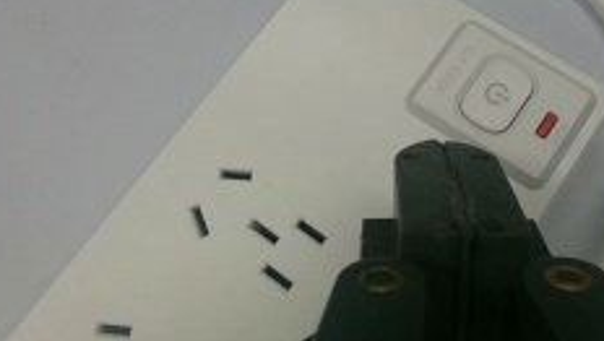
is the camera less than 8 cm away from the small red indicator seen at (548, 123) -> No
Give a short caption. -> Gripper above a white power strip
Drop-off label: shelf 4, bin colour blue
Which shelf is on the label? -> Shelf 4
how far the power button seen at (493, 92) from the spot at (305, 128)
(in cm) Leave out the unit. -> 5
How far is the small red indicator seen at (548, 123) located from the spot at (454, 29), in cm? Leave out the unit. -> 3
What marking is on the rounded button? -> It has a power symbol, a broken circle with a short line.
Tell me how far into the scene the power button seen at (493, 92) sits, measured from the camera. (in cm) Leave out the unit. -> 13
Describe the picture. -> A dark gripper is held over a white power strip with black socket slots, a power button and a small red indicator, on a plain grey surface.
